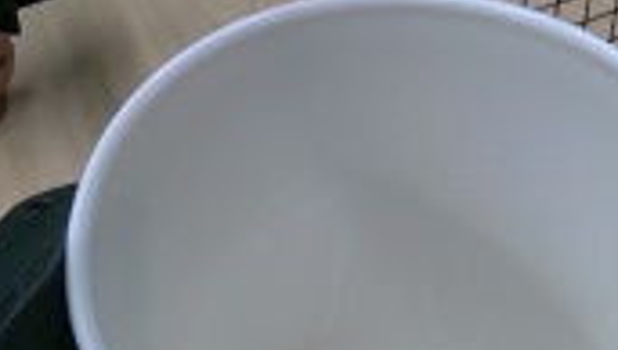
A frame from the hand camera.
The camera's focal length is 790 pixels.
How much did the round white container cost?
Can't tell from the photo
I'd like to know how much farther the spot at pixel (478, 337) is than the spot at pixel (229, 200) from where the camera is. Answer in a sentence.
The distance from the camera to the spot at pixel (478, 337) exceeds that to the spot at pixel (229, 200) by 2.7 cm.
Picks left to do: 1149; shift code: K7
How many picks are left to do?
1149 picks
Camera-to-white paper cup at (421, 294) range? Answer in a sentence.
The camera depth at the white paper cup at (421, 294) is 12.6 cm.
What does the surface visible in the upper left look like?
Light brown, wood-like surface
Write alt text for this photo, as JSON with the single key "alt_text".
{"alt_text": "Close-up view into a round white container, with a light brown surface and part of a wire mesh behind it"}
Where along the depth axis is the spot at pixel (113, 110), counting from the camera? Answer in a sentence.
From the viewpoint of this photo, the spot at pixel (113, 110) is 41.6 cm away.
